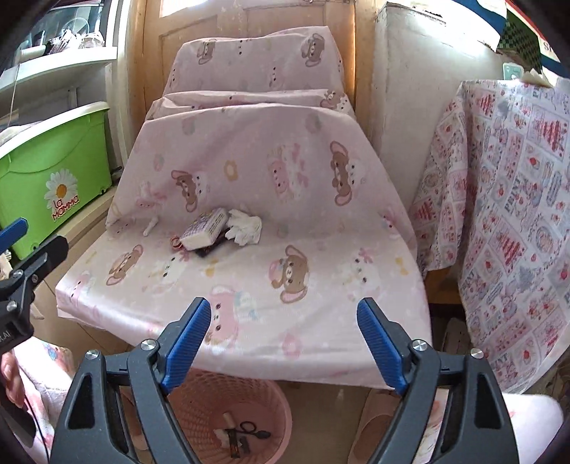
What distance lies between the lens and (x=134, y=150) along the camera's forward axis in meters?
0.312

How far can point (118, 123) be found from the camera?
444 millimetres

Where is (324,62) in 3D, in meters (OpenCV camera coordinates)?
(0.084, -0.369, 0.367)

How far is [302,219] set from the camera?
1.136 feet

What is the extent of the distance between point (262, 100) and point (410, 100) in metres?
0.294

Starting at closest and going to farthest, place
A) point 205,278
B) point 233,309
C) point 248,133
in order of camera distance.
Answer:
1. point 233,309
2. point 205,278
3. point 248,133

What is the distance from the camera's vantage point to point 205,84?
418mm

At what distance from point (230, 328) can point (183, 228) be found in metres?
0.225

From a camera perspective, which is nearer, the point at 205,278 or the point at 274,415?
the point at 205,278

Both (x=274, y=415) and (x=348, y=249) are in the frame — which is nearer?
(x=348, y=249)

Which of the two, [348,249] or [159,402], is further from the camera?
[348,249]

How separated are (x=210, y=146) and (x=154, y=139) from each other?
0.385 ft

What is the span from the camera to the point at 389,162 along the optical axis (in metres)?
0.418

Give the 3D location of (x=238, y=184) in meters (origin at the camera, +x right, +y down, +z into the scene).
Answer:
(-0.073, -0.075, 0.340)

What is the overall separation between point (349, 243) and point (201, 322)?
268 mm

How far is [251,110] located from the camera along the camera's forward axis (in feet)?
0.918

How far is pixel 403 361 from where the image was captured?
0.195ft

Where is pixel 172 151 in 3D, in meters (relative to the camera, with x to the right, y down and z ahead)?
(-0.185, -0.135, 0.312)

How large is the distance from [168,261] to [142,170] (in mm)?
178

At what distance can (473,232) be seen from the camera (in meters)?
0.273

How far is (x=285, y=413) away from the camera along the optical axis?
0.914 feet

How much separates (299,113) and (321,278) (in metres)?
0.227

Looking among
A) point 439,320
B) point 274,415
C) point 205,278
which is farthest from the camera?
point 439,320
